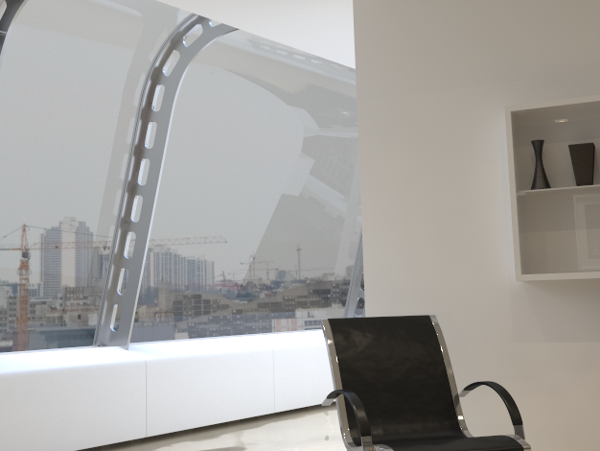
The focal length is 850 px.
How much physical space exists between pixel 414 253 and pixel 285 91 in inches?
135

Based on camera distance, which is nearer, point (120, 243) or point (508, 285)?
point (508, 285)

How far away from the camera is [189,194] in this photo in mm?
7304

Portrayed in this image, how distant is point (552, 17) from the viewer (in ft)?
15.0

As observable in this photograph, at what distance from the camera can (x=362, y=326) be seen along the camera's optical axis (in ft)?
14.2

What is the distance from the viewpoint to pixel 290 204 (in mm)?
8419

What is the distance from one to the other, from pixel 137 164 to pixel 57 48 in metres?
1.18

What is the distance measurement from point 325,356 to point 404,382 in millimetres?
4254

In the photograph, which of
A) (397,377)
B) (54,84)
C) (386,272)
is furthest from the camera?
(54,84)

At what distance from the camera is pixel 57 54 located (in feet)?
19.6

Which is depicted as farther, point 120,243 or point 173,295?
point 173,295

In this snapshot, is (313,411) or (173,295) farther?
(313,411)

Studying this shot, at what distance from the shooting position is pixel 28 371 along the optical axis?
18.9ft

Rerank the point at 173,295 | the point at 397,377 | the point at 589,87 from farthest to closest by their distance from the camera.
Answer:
the point at 173,295 > the point at 589,87 > the point at 397,377

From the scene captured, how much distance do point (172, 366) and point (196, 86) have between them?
2292 millimetres

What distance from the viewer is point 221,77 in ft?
23.6

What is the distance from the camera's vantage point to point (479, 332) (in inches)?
183

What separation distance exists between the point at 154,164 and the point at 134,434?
80.6 inches

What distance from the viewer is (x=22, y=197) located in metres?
6.03

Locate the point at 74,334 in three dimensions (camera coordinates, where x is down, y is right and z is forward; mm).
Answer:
(847, -1762, 6660)

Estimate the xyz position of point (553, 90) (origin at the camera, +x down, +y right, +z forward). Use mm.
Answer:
(-725, 1363, 4558)

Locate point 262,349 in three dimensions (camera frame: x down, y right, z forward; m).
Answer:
(1.11, -0.34, 7.68)

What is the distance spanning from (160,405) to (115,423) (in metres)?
0.46
